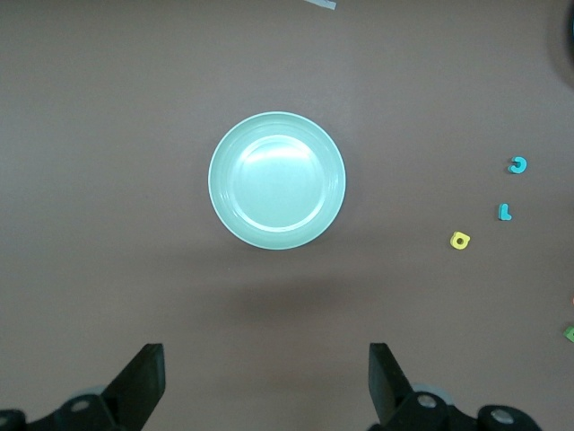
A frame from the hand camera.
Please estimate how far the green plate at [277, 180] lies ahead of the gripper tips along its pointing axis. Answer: The forward distance from the fingertips along the gripper's pointing direction to the green plate is 14.4 inches.
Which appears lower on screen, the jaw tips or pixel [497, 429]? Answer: In the picture, pixel [497, 429] appears lower than the jaw tips.
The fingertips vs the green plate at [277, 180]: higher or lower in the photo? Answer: The fingertips are lower in the photo.
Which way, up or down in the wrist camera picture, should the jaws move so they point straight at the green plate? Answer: For pointing at the green plate, the required shift in the wrist image is up.
